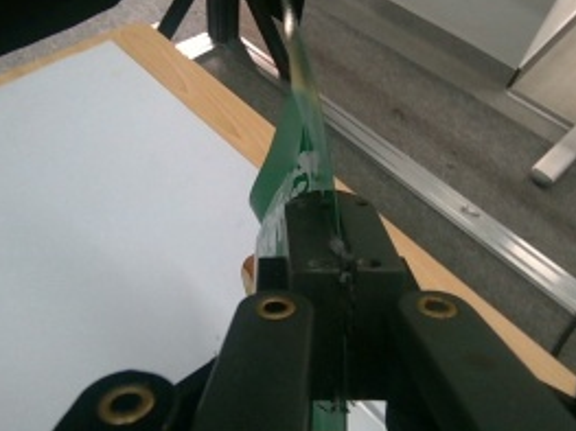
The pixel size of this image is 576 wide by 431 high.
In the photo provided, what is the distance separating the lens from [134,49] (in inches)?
21.76

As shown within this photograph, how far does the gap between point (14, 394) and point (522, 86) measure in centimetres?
165.6

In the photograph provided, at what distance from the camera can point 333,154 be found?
132.6 cm

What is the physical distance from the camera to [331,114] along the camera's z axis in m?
1.397

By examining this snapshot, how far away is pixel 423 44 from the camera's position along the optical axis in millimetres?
1631

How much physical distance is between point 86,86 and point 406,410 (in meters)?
0.502

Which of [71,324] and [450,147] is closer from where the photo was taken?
[71,324]

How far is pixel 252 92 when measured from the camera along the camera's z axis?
1467 millimetres

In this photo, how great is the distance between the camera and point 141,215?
0.407 meters

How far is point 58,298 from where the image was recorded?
35.9 centimetres

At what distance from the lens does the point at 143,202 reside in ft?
1.362

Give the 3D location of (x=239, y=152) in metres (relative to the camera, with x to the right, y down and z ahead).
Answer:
(-0.049, -0.065, 0.483)

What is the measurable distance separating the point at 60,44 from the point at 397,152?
109.4cm

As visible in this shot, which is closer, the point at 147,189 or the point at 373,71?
the point at 147,189

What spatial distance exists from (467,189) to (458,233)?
0.473 ft

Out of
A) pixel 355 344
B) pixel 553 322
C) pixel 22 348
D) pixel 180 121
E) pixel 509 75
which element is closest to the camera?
pixel 355 344

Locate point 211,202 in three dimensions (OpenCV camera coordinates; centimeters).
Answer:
(-6.8, -1.2, 42.2)

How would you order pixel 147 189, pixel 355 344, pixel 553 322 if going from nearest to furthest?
1. pixel 355 344
2. pixel 147 189
3. pixel 553 322

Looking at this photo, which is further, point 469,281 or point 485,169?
point 485,169

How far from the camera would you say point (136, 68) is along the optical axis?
51.0 cm

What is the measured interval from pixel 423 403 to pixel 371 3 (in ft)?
6.053

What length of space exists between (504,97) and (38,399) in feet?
5.107

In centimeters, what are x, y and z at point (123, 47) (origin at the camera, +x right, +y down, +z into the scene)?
(-19.4, -20.0, 55.4)
